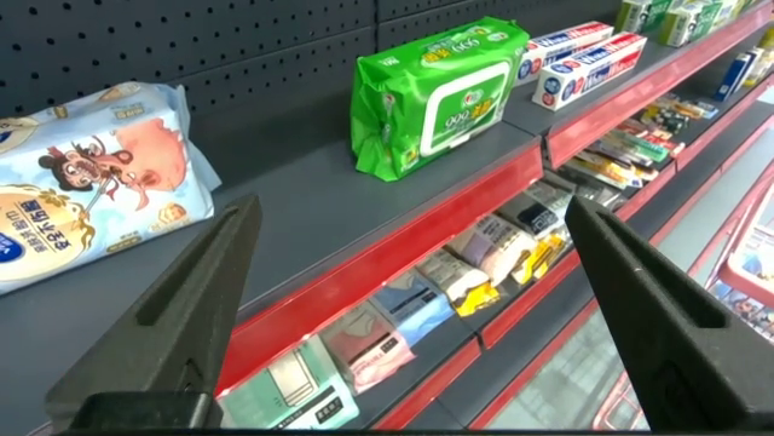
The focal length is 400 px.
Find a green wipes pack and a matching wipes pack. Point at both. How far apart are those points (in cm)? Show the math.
Green wipes pack: pixel (442, 90), depth ≈ 35.0 cm
Matching wipes pack: pixel (84, 182), depth ≈ 28.6 cm
Gap in the image plane ≈ 28.1 cm
Depth gap = 35.0 - 28.6 = 6.4 cm
Straight-line distance = √(gap in the image plane² + depth gap²) = √(28.1² + 6.4²) = 28.8 cm
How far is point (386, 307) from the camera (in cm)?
73.6
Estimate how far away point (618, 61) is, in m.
0.552
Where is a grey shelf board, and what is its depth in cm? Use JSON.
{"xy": [302, 212], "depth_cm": 36.5}
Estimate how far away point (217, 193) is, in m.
0.393
